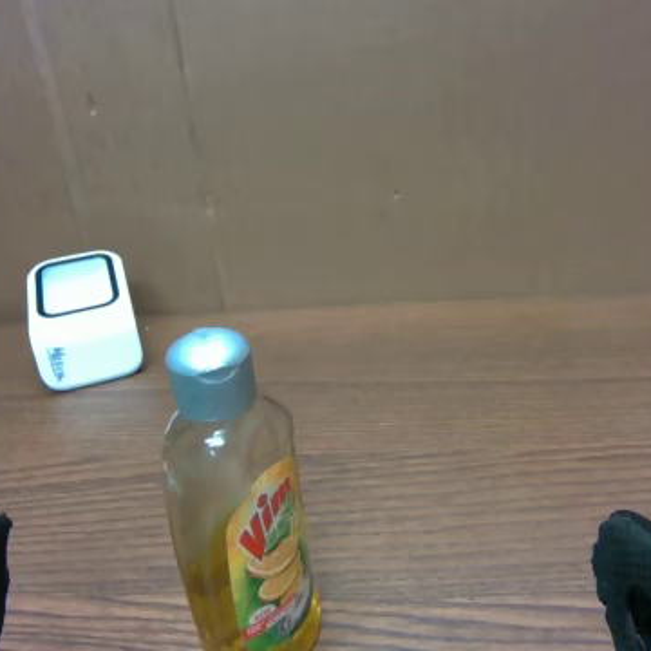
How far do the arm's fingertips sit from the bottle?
I estimate 132 mm.
